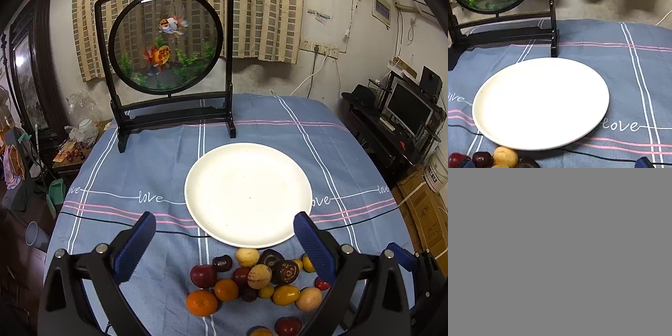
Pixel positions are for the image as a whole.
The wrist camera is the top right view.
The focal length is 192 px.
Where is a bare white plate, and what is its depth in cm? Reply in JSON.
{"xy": [495, 88], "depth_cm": 40.4}
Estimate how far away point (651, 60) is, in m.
0.44
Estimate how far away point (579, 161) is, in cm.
27.8
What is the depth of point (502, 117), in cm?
35.3
